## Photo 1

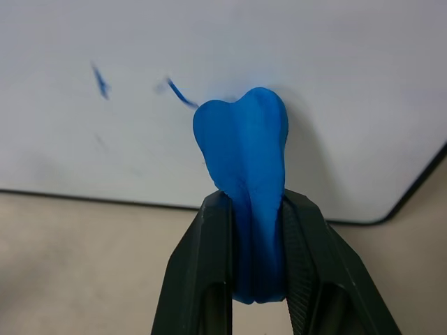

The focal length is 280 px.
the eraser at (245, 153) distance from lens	8.7 cm.
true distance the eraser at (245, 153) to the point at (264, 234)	2.5 cm.
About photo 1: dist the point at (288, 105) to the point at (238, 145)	2.3 cm.
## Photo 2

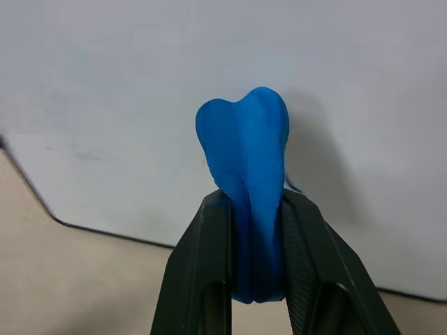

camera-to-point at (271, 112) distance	8.8 cm.
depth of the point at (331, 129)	10.0 cm.
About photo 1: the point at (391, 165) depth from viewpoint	10.6 cm.
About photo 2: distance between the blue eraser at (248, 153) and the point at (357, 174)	5.2 cm.
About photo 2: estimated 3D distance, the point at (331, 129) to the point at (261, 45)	3.9 cm.
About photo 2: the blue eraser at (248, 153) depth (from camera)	8.5 cm.
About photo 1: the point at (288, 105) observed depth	9.4 cm.
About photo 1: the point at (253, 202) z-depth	8.0 cm.
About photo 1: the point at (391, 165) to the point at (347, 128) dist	2.7 cm.
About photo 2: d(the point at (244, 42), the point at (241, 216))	5.6 cm.
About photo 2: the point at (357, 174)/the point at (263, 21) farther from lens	The point at (357, 174).
